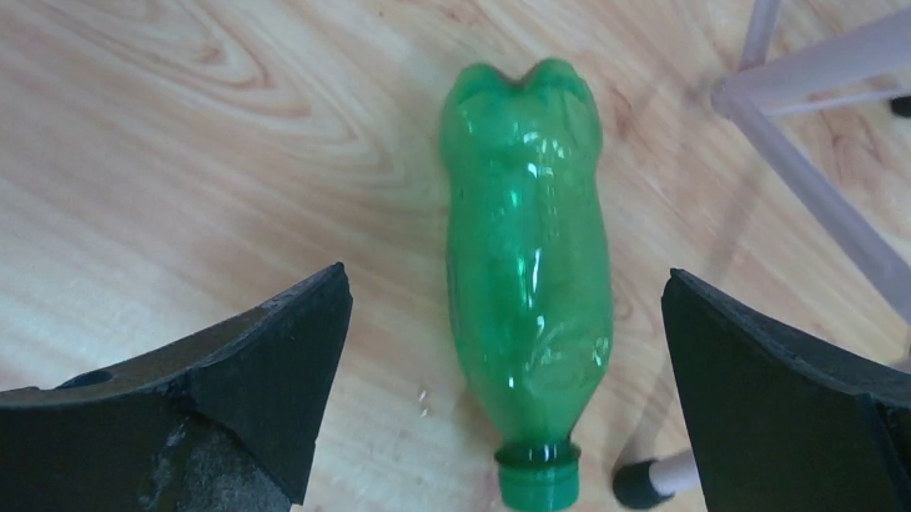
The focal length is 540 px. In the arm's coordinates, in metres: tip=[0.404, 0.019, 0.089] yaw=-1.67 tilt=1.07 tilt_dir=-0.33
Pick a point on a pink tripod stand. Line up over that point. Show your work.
Pink tripod stand: at (833, 212)
Spot straight below the gripper: (462, 281)
Offset right in the image ~ 0.109 m
Offset up in the image ~ 0.024 m
Image right, in the arm's axes = (cos(yaw), sin(yaw)) = (cos(-1.67), sin(-1.67)) = (-0.099, -0.995)
Image up, in the arm's axes = (-sin(yaw), cos(yaw)) = (0.995, -0.099)
Move = offset right * image right + offset up * image up = 0.109 * (-0.099, -0.995) + 0.024 * (0.995, -0.099) = (0.013, -0.111) m
Target = tip + move = (0.404, 0.019) + (0.013, -0.111) = (0.417, -0.092) m
Distance to move = sqrt(0.013**2 + (-0.111)**2) = 0.112 m
Lined up to begin with (within 0.02 m)? 0.112 >= 0.02, so no
